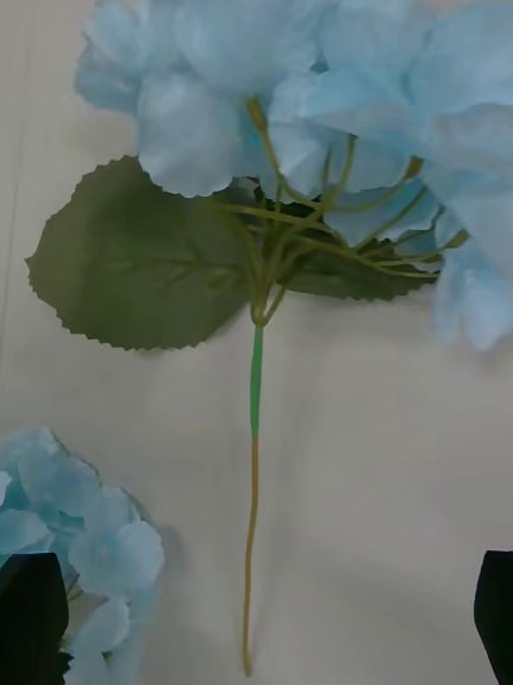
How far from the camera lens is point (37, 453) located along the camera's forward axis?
9.50 inches

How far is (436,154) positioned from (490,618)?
10.8cm

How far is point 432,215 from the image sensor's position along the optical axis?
13.9cm

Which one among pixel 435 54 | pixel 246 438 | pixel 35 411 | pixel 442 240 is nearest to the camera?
pixel 435 54

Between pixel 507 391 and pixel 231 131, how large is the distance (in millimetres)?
146

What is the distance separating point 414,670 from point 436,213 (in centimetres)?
21.4

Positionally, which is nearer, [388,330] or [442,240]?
[442,240]

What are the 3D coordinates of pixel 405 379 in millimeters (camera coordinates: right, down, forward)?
(63, 16, 198)

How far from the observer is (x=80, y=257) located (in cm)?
21.1

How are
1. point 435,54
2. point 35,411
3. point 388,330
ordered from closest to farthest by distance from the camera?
1. point 435,54
2. point 388,330
3. point 35,411

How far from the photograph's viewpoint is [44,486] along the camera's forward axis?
0.229 meters

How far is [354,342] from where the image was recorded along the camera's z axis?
0.658 feet

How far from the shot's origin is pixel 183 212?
0.665 feet

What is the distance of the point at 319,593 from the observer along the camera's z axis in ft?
0.753

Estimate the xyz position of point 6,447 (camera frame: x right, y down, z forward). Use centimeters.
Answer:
(-13.9, 5.8, 26.0)

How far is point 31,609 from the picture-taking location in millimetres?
88

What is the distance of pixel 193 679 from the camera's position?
26.3 cm

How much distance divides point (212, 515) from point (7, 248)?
17.3 cm

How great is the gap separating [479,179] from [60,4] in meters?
0.205

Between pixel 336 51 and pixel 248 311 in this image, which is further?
pixel 248 311

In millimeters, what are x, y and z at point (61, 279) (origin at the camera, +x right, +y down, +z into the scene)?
(-89, -29, 213)

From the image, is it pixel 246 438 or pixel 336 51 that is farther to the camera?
pixel 246 438

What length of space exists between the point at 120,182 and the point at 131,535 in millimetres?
164
